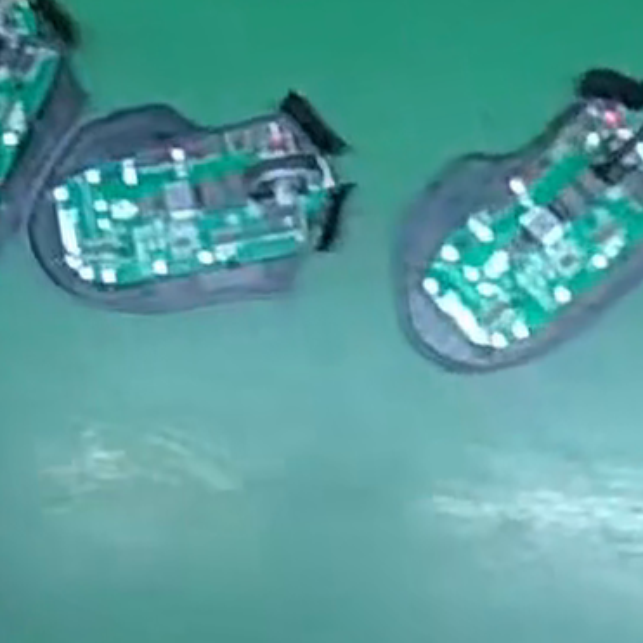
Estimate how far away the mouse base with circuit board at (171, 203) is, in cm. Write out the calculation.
Opposite edges: (28, 218), (351, 191)
Physical span ≈ 11.8 cm
Span in the image = √((351 − 28)² + (218 − 191)²) = 324 px
Focal length ≈ 1370 px
Distance from the camera = focal length × physical span / span in the image = 1370 × 11.8 / 324 = 49.9 cm
